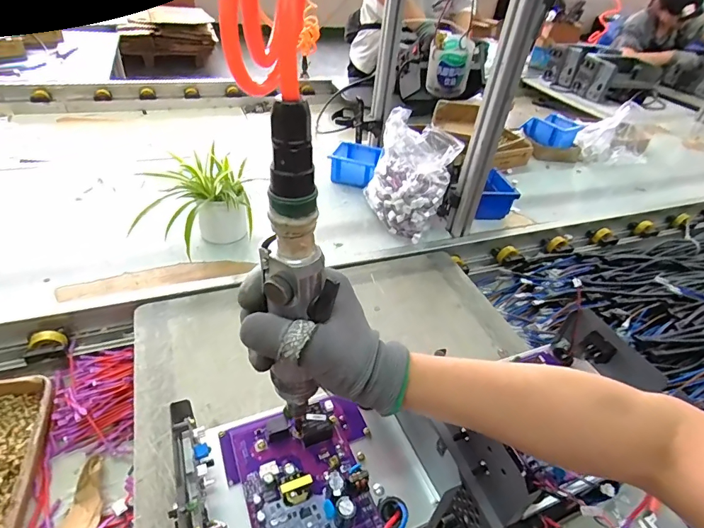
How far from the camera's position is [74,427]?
0.58 meters

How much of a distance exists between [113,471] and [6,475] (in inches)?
4.61

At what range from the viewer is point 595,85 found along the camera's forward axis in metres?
1.77

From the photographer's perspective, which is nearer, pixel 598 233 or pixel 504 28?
pixel 504 28

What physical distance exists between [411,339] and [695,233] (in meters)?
0.92

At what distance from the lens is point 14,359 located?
25.68 inches

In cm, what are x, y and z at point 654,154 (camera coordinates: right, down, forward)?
(95.0, -34.3, 131.2)

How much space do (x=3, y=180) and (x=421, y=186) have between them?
2.992 ft

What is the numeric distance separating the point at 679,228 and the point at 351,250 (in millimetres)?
890

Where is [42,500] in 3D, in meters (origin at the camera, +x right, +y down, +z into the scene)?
(-0.388, 0.297, 0.525)

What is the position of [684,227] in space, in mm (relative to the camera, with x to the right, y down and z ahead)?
(865, -95, 1088)

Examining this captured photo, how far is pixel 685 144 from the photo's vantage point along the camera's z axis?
5.024ft

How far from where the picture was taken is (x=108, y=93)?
1.42 m

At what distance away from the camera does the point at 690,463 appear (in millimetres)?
253

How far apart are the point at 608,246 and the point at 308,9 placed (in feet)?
4.27

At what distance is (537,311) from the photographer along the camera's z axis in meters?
0.82

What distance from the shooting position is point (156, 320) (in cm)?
66.4

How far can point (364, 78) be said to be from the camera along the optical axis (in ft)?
5.39

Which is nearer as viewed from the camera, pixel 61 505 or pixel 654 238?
pixel 61 505

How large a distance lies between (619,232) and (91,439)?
1171mm

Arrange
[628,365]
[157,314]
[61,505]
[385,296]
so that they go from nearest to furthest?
[628,365], [61,505], [157,314], [385,296]

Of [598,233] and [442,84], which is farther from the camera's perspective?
[598,233]

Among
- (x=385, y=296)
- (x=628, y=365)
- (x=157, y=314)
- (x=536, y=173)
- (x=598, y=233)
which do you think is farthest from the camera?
(x=536, y=173)
